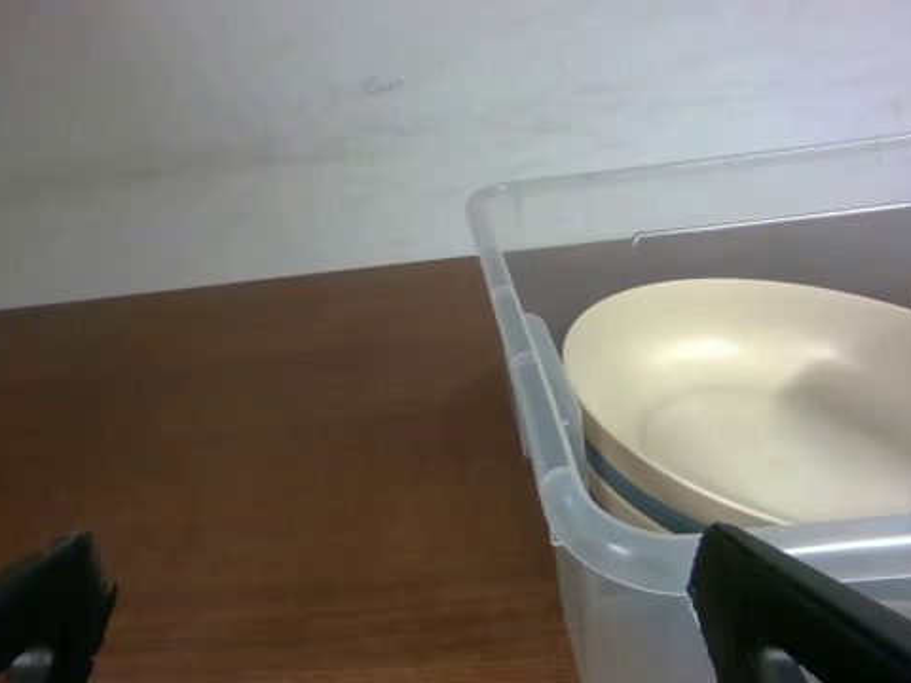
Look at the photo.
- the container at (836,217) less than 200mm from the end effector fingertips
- nope
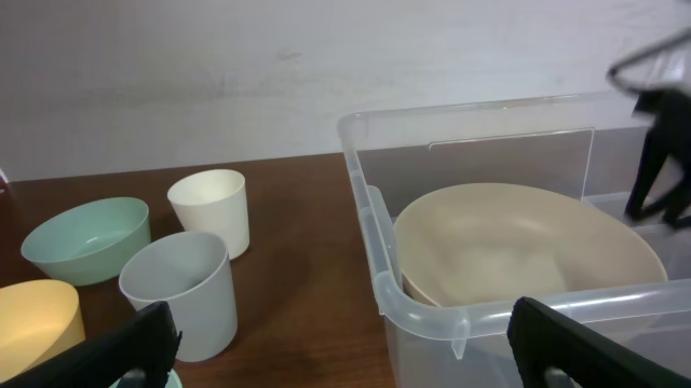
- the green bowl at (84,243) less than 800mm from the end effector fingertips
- yep
